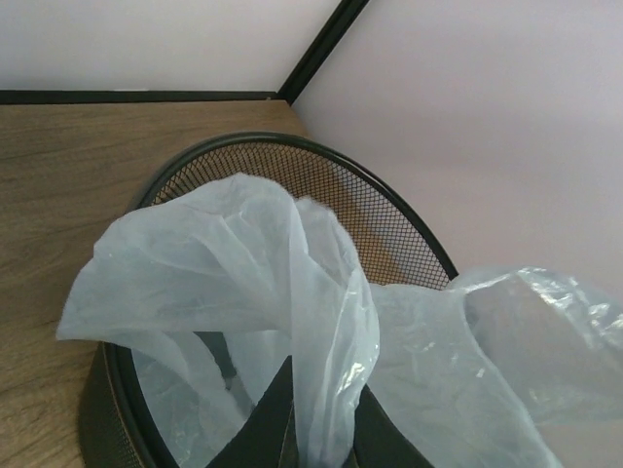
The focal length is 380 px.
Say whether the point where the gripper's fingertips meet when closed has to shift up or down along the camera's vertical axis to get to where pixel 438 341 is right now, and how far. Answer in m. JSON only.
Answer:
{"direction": "down", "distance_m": 0.023}

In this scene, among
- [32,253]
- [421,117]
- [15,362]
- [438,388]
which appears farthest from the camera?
[421,117]

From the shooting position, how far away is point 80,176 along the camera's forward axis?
1.427 feet

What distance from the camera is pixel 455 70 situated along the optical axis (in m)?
0.608

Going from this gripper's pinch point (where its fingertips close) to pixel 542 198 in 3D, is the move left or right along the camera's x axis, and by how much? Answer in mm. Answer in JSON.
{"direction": "right", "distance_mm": 347}

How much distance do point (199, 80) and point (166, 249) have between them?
1.894ft

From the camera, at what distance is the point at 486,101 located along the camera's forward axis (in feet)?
1.941

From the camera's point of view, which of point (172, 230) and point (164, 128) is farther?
point (164, 128)

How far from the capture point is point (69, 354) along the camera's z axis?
0.345 metres

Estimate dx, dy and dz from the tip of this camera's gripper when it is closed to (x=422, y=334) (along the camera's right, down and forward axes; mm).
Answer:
(59, 19, 114)

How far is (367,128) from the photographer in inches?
28.90

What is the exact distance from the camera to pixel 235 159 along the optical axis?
0.227 m

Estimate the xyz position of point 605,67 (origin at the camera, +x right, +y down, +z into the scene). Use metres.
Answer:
(0.380, -0.221, 0.493)

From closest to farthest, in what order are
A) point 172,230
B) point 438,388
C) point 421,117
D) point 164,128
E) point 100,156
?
point 172,230
point 438,388
point 100,156
point 164,128
point 421,117

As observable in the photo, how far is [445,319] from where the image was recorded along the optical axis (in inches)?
8.46

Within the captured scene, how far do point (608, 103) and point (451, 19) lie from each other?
0.258 metres

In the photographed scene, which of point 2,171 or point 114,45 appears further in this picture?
point 114,45

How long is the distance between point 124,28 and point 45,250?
0.957 feet

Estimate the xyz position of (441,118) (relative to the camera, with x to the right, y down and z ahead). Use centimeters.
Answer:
(21.3, -20.0, 64.1)

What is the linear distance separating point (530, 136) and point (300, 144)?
46.7cm

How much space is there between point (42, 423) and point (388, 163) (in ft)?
2.052

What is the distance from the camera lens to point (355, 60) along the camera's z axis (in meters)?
0.711

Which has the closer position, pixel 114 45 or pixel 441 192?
pixel 114 45

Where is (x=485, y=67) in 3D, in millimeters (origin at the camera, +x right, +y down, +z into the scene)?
(261, -260, 580)

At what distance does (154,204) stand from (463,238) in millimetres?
604

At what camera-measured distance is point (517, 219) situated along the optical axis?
0.609m

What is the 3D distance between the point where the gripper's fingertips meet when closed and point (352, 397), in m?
0.029
